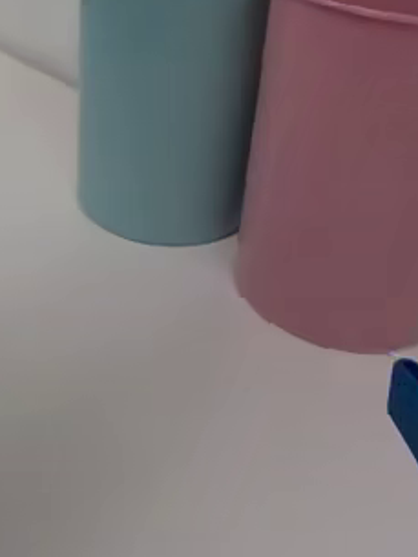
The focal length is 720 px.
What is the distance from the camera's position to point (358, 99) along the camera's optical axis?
15.57 inches

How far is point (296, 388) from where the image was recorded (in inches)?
17.99

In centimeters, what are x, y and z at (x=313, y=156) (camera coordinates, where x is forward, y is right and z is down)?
(42.9, 6.1, -7.3)

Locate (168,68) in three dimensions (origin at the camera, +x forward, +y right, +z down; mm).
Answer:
(477, -27, -143)

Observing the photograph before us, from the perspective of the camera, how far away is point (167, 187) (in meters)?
0.53

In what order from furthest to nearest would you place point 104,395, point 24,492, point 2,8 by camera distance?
1. point 2,8
2. point 104,395
3. point 24,492

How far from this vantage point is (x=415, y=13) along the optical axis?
496 mm

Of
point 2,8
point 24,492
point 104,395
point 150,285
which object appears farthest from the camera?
point 2,8

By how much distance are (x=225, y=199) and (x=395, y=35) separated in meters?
0.21

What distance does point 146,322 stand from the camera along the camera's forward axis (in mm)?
487

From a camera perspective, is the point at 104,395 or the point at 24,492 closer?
the point at 24,492

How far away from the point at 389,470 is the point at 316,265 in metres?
0.12

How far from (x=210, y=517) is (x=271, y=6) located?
0.29 meters

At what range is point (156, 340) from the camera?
0.47 meters

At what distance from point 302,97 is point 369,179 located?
61 millimetres

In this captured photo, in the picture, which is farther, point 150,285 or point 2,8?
point 2,8

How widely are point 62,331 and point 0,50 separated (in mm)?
558

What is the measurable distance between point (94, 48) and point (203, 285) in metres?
0.19

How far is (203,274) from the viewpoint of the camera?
53.9cm

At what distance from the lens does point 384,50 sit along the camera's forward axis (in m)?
0.37

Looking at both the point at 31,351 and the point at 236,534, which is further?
the point at 31,351

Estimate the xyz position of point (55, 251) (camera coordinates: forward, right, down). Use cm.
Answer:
(53.7, -11.6, -2.1)

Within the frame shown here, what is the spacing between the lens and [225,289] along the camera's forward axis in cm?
52.7
